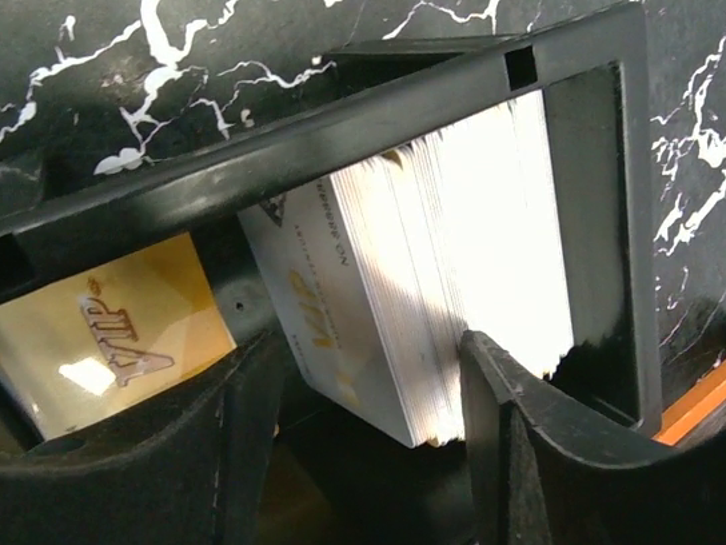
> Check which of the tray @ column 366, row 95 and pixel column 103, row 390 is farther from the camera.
pixel column 103, row 390
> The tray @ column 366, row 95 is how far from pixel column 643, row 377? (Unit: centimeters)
11.5 centimeters
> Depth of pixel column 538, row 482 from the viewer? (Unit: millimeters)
66 millimeters
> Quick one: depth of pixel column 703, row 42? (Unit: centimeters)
23.5 centimeters
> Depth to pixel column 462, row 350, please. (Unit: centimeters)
13.3 centimeters
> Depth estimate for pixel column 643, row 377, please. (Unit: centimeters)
15.7 centimeters
